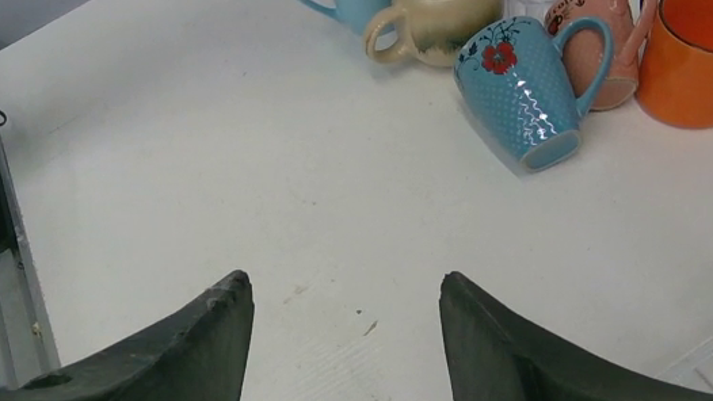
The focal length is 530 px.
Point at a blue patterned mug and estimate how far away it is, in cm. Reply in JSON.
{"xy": [510, 73], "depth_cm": 39.7}
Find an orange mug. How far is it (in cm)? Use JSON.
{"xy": [704, 91], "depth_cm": 38.4}
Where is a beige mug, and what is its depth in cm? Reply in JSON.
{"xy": [450, 10], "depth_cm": 43.6}
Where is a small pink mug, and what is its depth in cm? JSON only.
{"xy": [603, 0], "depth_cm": 42.1}
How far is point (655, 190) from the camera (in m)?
0.41
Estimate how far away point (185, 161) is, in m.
0.52
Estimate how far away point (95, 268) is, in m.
0.48
